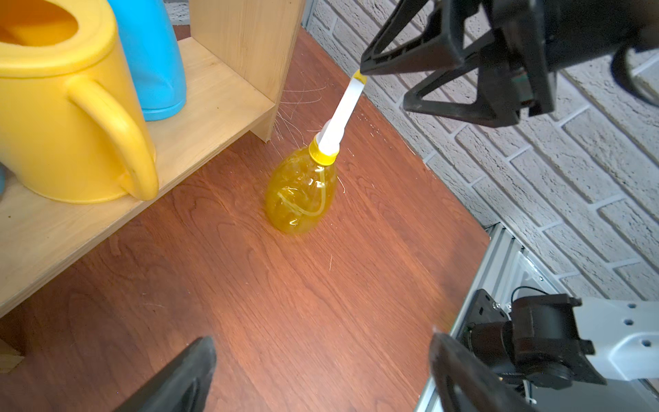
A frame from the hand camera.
If something were placed exactly halfway between the yellow spray bottle seen at 300,191 and the yellow watering can seen at 76,145, would it appear to the left of the yellow spray bottle seen at 300,191?
=> yes
For a vector drawn from the yellow spray bottle seen at 300,191 to the yellow watering can seen at 76,145 in image coordinates, does its horizontal component point left or right?
=> left
